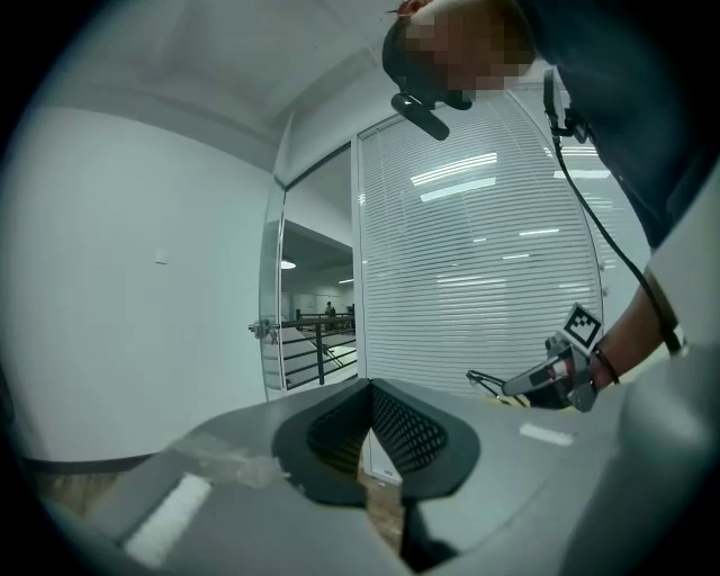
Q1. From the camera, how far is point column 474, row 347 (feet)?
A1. 2.0

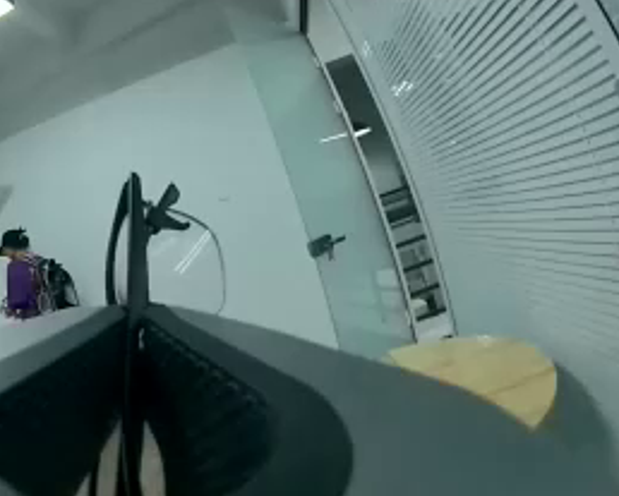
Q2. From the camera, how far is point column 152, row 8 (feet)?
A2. 7.7

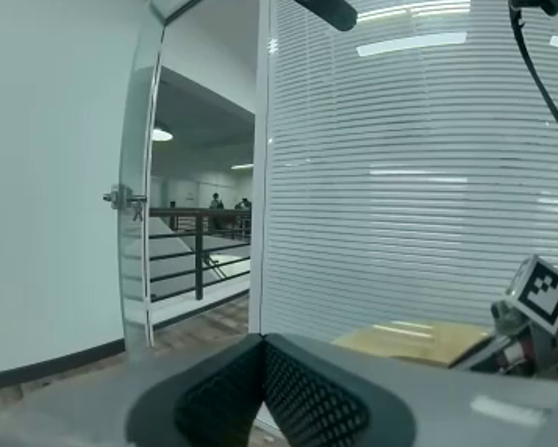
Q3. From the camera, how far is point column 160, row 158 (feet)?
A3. 8.8

